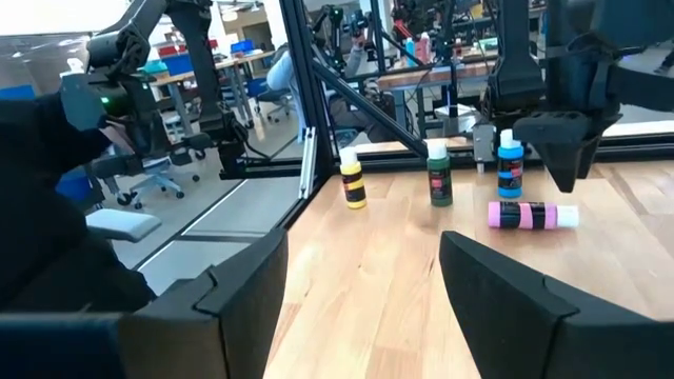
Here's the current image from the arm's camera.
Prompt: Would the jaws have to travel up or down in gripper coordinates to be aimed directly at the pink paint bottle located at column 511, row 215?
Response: Shift down.

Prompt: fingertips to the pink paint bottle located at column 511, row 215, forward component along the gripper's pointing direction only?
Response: Approximately 29.5 cm.

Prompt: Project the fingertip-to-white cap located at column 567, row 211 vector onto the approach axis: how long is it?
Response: 28.6 cm or so.

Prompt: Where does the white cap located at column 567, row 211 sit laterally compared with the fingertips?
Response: From here, 27.4 cm right.

